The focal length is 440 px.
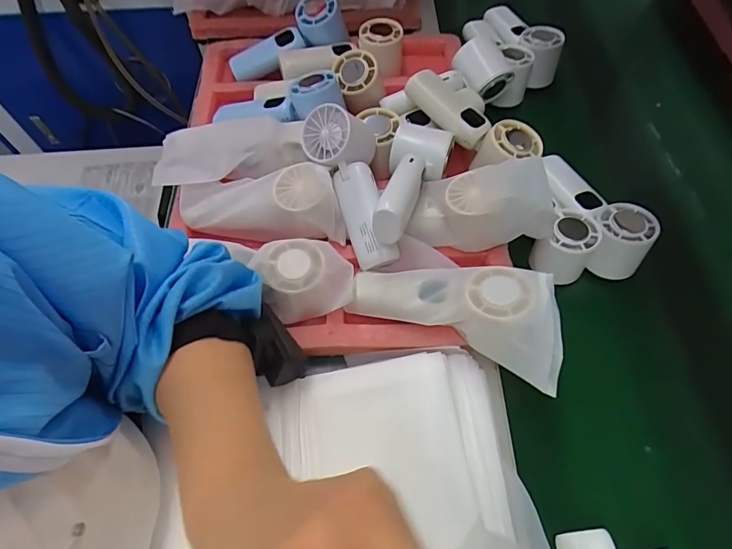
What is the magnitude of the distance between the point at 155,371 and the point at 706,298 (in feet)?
1.70

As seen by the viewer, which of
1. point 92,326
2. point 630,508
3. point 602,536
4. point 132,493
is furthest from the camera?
point 630,508

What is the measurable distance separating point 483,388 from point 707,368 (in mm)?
256

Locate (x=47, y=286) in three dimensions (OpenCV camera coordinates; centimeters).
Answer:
(-15.2, 0.6, 20.7)

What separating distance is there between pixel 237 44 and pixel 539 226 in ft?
1.52

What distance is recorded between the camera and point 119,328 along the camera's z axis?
0.807 ft

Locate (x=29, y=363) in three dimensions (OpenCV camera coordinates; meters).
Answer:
(-0.155, 0.041, 0.200)

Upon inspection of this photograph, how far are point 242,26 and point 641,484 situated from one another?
745 mm

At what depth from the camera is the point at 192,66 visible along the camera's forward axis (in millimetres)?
810

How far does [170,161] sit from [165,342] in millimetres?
237

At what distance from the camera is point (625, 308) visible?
0.46 metres

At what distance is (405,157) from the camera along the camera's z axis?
40.7 cm

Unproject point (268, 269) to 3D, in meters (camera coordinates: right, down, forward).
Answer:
(-0.083, -0.004, 0.370)

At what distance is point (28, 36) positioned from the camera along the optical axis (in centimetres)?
78.4

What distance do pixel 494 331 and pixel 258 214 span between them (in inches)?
9.35

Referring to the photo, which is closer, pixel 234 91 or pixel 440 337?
pixel 440 337

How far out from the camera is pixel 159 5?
0.75 metres

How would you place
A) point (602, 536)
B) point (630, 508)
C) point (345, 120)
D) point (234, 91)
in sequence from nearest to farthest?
point (602, 536), point (345, 120), point (630, 508), point (234, 91)

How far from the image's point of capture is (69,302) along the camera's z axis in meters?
0.22

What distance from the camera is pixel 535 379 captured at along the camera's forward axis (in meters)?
0.32

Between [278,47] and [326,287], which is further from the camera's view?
[278,47]

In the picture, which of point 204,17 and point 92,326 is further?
point 204,17

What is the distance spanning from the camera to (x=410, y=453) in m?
0.32
